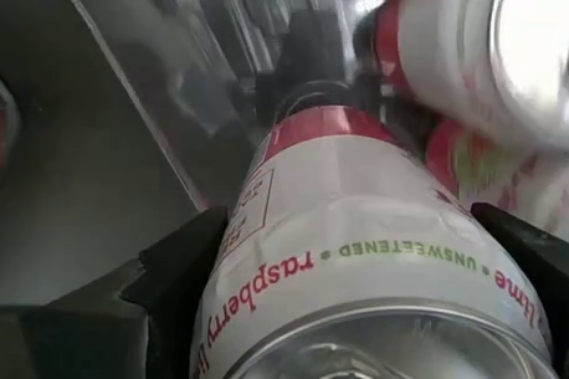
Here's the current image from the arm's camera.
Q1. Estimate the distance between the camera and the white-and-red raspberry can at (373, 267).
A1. roughly 2.3 inches

